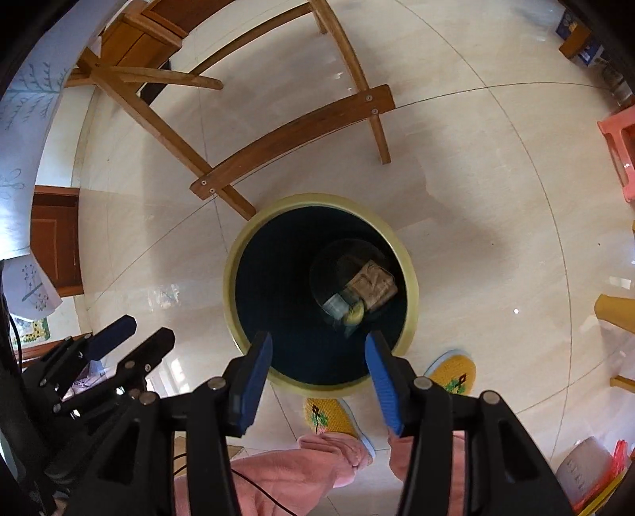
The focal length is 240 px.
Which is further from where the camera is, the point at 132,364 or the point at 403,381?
the point at 132,364

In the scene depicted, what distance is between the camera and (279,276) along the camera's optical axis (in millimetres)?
404

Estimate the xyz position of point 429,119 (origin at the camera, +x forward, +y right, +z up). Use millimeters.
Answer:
(413, 244, 337)

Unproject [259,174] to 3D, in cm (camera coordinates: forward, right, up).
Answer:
(55.0, -14.5, 24.3)

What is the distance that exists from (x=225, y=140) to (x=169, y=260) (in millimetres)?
418

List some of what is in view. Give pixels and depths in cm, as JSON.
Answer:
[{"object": "bin", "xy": [234, 254], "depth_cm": 29.2}, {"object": "slippers", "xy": [330, 417], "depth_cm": 47.8}]

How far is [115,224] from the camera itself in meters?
0.84

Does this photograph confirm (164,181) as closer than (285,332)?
No

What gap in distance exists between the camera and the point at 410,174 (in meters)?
0.44

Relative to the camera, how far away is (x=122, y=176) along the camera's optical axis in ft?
2.66

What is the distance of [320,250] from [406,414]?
0.43 m

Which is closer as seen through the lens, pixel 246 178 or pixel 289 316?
pixel 289 316

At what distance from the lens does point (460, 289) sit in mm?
427

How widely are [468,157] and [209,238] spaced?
2.193 feet

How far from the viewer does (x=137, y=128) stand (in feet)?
2.54

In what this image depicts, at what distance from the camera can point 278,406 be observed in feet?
1.93

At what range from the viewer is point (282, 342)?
0.36 meters

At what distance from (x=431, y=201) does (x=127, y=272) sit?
3.667ft
